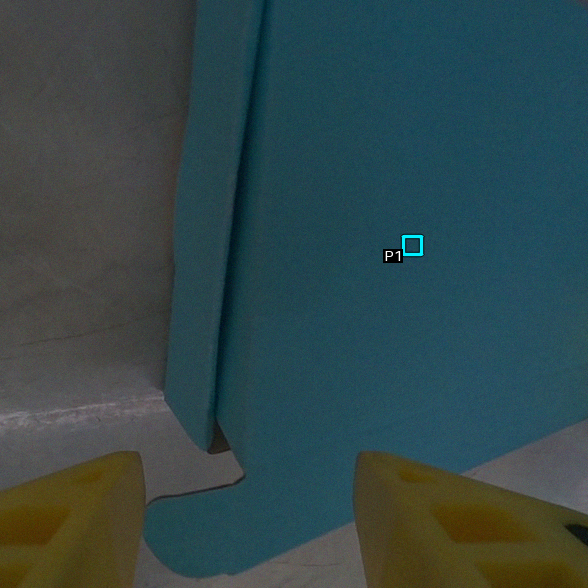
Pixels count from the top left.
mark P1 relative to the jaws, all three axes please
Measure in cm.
Right by 4.8 cm / up by 2.4 cm / forward by 6.5 cm.
